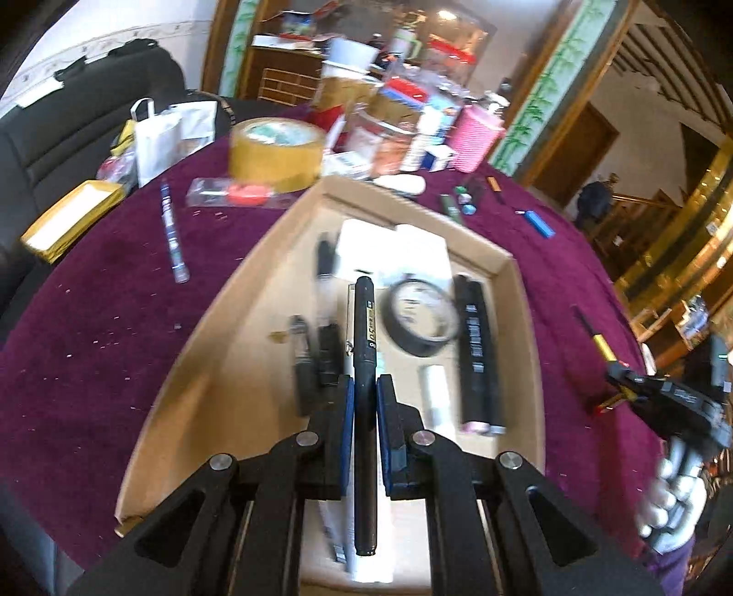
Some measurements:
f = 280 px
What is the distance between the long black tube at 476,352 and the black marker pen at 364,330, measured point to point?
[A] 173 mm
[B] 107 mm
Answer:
[B] 107 mm
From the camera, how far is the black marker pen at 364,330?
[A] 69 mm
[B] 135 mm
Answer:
[B] 135 mm
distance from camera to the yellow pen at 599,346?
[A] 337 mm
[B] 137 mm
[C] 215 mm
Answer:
[C] 215 mm
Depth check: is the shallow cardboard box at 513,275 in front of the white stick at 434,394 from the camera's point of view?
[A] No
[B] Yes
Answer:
[A] No
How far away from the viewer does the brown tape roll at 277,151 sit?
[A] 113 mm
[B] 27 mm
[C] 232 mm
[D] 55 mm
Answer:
[C] 232 mm
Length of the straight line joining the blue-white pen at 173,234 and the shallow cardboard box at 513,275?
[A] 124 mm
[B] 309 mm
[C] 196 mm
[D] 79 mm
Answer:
[B] 309 mm
